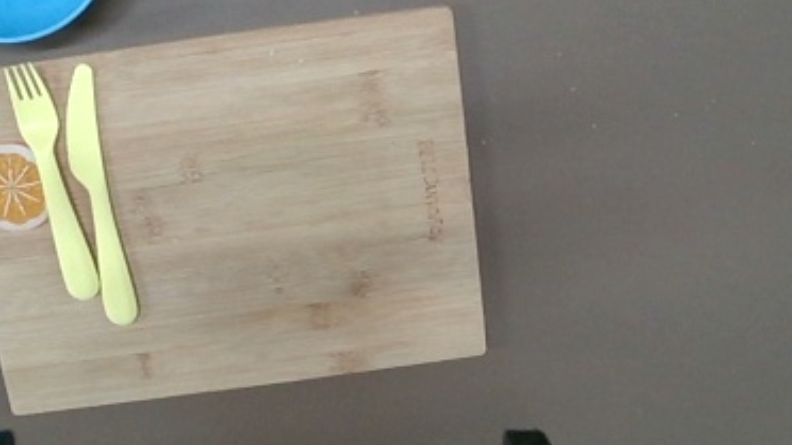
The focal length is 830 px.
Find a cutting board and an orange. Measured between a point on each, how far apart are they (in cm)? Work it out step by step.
Cutting board: pixel (290, 182), depth ≈ 53.5 cm
Orange: pixel (5, 179), depth ≈ 52.8 cm
Difference in the image plane ≈ 18.3 cm
Depth difference = 53.5 - 52.8 = 0.7 cm
Total distance = √(difference in the image plane² + depth difference²) = √(18.3² + 0.7²) = 18.3 cm
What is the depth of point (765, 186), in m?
0.556
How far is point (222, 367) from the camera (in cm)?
55.9
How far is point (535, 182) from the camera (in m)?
0.552
